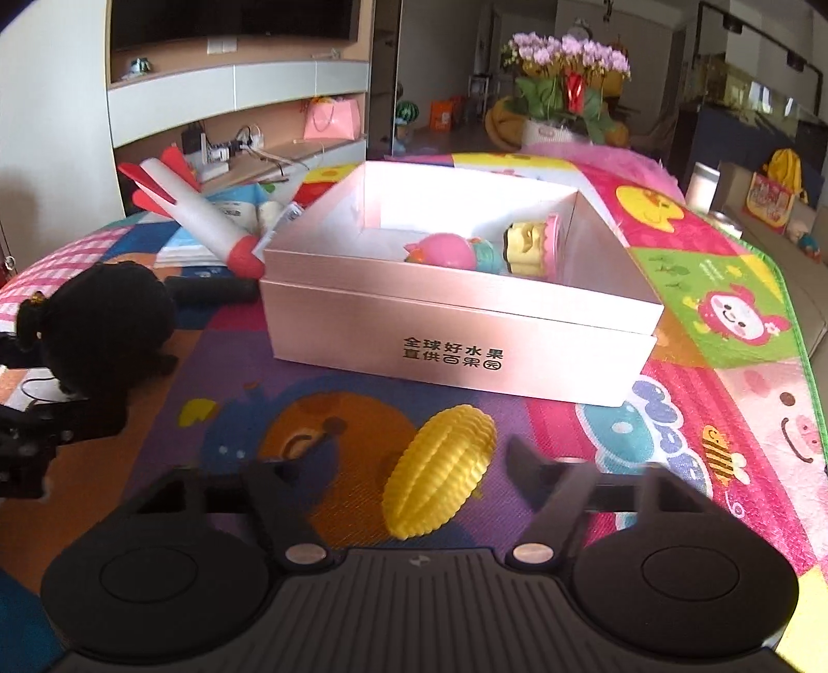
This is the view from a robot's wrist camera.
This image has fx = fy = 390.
A gripper closing on the yellow ridged toy needs an opening of about 3 centimetres.
The range from the camera to the yellow ridged toy is 14 centimetres.
